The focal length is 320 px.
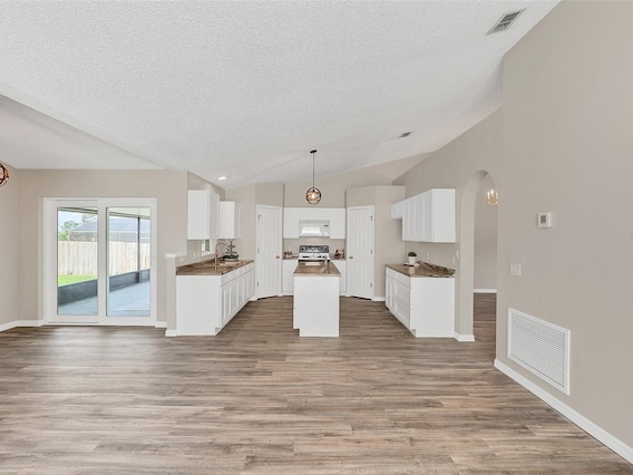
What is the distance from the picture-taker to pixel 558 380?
8.96 ft

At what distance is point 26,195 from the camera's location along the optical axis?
17.0ft

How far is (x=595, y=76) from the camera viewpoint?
2.41 metres

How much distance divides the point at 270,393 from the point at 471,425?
5.70ft

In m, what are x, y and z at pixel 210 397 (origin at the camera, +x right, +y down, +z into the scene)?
(-0.99, 1.48, 2.93)

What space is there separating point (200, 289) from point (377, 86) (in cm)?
368

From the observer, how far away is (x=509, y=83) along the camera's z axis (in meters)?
3.42

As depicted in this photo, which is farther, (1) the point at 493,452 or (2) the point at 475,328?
(2) the point at 475,328

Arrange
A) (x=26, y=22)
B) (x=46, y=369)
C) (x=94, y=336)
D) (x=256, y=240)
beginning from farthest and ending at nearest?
(x=256, y=240) > (x=94, y=336) > (x=46, y=369) > (x=26, y=22)

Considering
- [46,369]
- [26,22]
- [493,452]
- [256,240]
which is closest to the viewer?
[26,22]

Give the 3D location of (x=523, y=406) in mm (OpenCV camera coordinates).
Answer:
(1816, 1485, 2811)

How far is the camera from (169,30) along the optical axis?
2040mm

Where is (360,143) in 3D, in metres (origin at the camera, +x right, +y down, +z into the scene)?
(0.73, -1.57, 5.30)

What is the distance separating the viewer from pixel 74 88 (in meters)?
2.42

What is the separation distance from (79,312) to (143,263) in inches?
55.0

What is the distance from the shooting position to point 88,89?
8.09 feet

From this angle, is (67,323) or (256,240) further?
(256,240)

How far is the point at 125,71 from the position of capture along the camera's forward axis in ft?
7.69

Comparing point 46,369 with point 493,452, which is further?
point 46,369

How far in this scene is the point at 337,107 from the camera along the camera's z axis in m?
3.59

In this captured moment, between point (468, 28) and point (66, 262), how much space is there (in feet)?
21.3

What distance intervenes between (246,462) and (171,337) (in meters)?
3.11

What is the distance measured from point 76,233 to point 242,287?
296 cm
